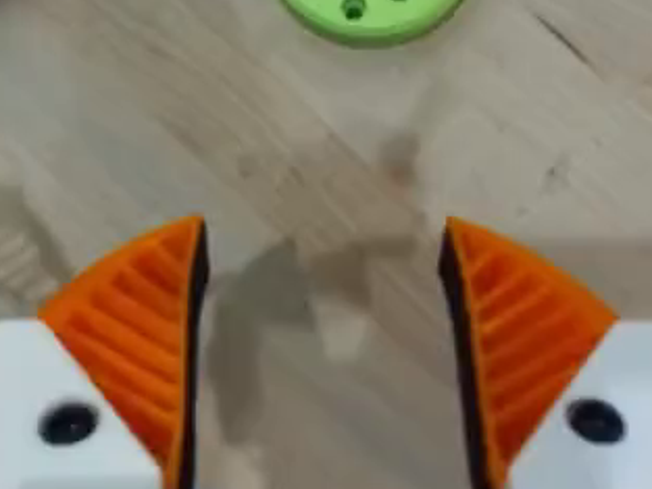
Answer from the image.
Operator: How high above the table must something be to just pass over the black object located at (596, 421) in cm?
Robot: 19.5 centimetres.
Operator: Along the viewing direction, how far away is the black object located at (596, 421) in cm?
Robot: 11.7 centimetres.
